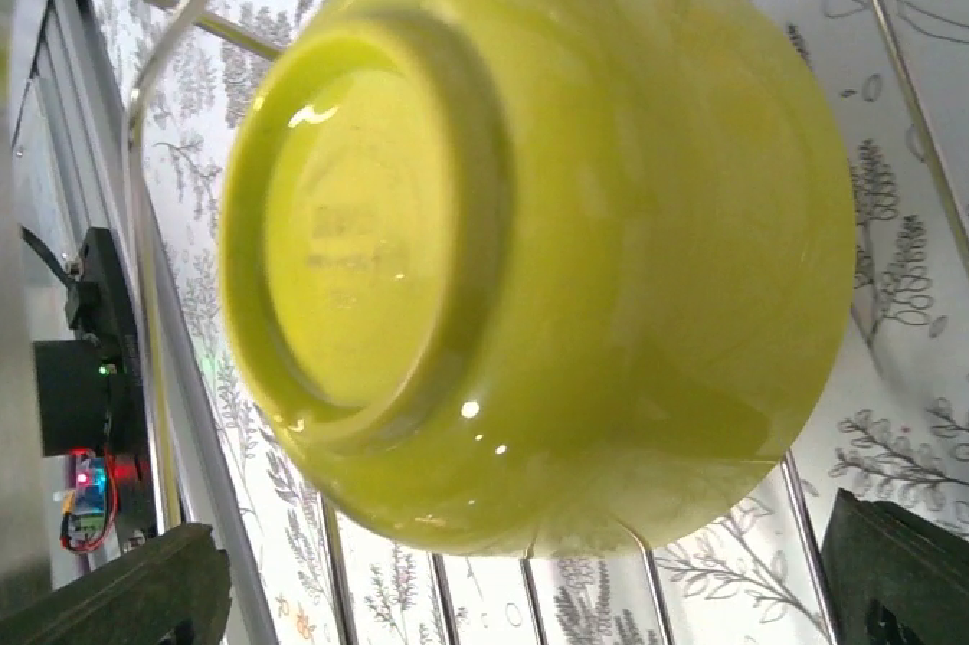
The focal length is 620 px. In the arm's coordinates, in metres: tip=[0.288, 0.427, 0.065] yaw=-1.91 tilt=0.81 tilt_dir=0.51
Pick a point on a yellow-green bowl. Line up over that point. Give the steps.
Yellow-green bowl: pixel (539, 229)
Where the gripper would land: (679, 498)
Error right in the picture ≈ 0.019 m (measured in the arm's xy plane; from this camera angle, the point appears left of the landing spot)
Error up in the picture ≈ 0.045 m
Picture right, in the arm's axes = (cos(yaw), sin(yaw)) = (cos(-1.91), sin(-1.91)) = (-0.333, -0.943)
Picture up, in the arm's axes = (-sin(yaw), cos(yaw)) = (0.943, -0.333)
Move = error right × picture right + error up × picture up = 0.019 × (-0.333, -0.943) + 0.045 × (0.943, -0.333) = (0.036, -0.033) m
Target = tip + move = (0.288, 0.427) + (0.036, -0.033) = (0.324, 0.394) m
Distance to move = √(0.036² + (-0.033)²) = 0.049 m
Lined up before moving (within 0.02 m)? 0.049 ≥ 0.02, so no
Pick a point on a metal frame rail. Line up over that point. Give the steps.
Metal frame rail: pixel (101, 183)
Where the gripper would land: (679, 498)
Error right in the picture ≈ -0.380 m
Error up in the picture ≈ 0.150 m
Picture right, in the arm's axes = (cos(yaw), sin(yaw)) = (cos(-1.91), sin(-1.91)) = (-0.333, -0.943)
Picture up, in the arm's axes = (-sin(yaw), cos(yaw)) = (0.943, -0.333)
Move = error right × picture right + error up × picture up = -0.380 × (-0.333, -0.943) + 0.150 × (0.943, -0.333) = (0.268, 0.308) m
Target = tip + move = (0.288, 0.427) + (0.268, 0.308) = (0.556, 0.735) m
Distance to move = √(0.268² + 0.308²) = 0.408 m
Lined up before moving (within 0.02 m)? 0.408 ≥ 0.02, so no
